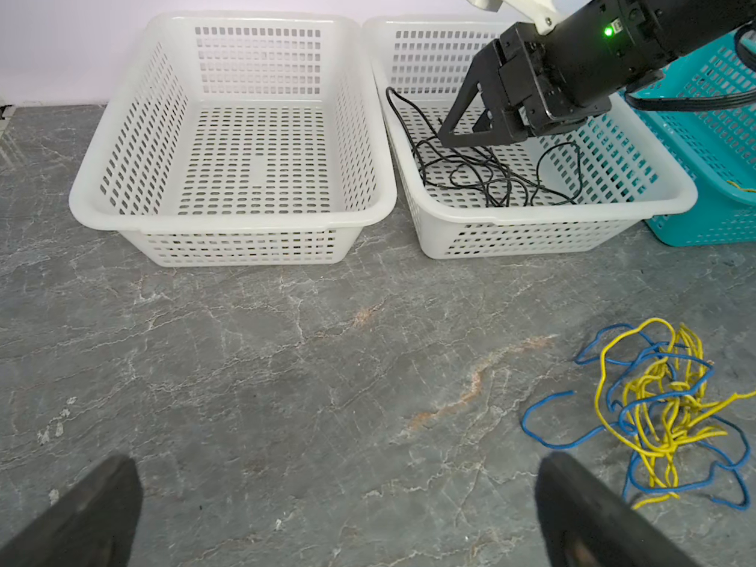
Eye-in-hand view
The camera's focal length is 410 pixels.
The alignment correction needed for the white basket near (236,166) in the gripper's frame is 0.109 m to the left and 0.050 m down.
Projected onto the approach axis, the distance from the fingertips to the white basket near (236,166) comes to 0.428 m.
